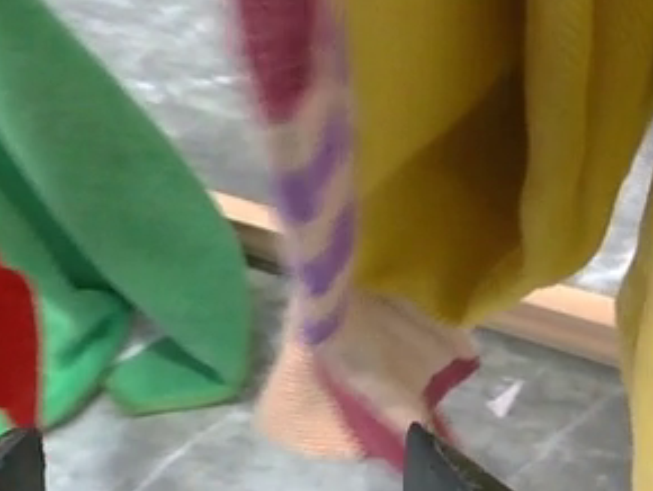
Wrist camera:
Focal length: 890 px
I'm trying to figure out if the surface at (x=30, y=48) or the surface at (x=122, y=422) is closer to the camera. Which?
surface at (x=30, y=48)
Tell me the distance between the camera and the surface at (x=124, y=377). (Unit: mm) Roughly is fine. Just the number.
426
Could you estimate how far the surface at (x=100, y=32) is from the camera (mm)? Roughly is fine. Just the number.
586
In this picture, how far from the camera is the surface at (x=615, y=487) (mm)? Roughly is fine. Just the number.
366
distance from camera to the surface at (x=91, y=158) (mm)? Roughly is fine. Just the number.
372
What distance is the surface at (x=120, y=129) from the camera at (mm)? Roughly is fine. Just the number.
372
